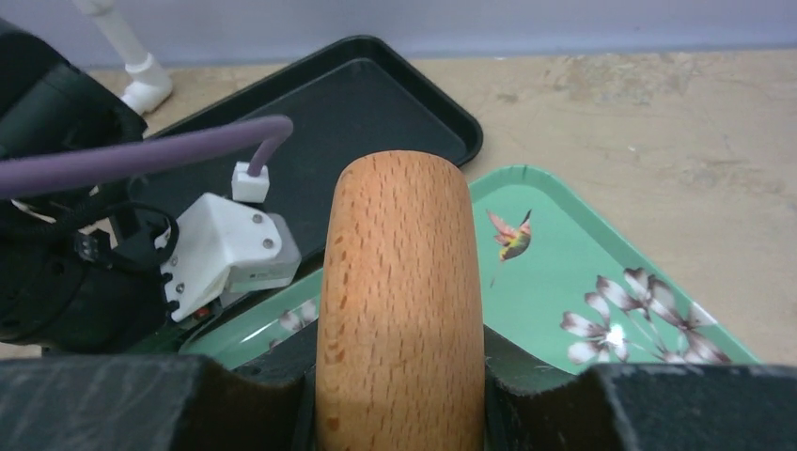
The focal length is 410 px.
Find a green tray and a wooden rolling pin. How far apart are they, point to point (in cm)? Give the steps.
Green tray: pixel (582, 303), depth ≈ 31.9 cm
Wooden rolling pin: pixel (399, 359), depth ≈ 7.0 cm
Gap across the image ≈ 14.4 cm
Depth gap = 31.9 - 7.0 = 24.9 cm
Straight-line distance = sqrt(gap across the image^2 + depth gap^2) = sqrt(14.4^2 + 24.9^2) = 28.8 cm
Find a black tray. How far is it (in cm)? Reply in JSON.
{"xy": [364, 105], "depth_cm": 46.1}
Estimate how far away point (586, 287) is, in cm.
32.5
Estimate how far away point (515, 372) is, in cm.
7.5
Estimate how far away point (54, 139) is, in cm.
16.3
